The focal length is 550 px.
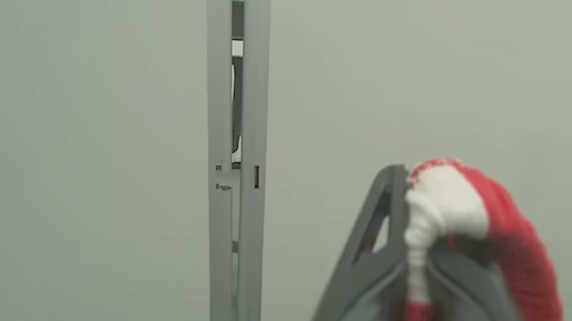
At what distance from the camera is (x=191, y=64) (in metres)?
0.800

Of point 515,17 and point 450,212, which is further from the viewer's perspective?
point 515,17

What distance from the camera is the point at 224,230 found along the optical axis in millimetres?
865

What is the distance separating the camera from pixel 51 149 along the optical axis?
781 mm

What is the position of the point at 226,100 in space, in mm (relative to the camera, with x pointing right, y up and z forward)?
(-83, 88, 825)

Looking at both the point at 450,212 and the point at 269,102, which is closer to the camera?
the point at 450,212

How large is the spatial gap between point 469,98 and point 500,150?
122mm

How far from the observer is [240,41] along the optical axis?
81.7cm

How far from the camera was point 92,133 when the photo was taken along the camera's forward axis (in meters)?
0.788

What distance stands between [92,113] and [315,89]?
1.004ft

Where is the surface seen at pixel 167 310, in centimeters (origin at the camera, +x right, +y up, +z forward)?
(-16.9, -22.1, 86.5)

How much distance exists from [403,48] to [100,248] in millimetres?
535

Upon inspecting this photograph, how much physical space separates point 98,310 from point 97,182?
0.609ft

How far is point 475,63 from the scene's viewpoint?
89.9 centimetres

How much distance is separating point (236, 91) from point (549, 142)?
58.9 cm

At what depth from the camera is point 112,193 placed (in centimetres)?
81.1

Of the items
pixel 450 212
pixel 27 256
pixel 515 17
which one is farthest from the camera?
pixel 515 17

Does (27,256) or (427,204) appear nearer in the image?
(427,204)

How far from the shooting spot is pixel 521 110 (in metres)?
0.940

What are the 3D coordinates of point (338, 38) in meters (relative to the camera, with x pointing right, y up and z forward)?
(0.081, 0.188, 0.836)

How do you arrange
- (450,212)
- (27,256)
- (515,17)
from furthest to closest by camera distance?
(515,17), (27,256), (450,212)

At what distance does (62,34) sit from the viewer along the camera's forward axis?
0.753 m

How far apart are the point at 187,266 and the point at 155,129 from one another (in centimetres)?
21.0
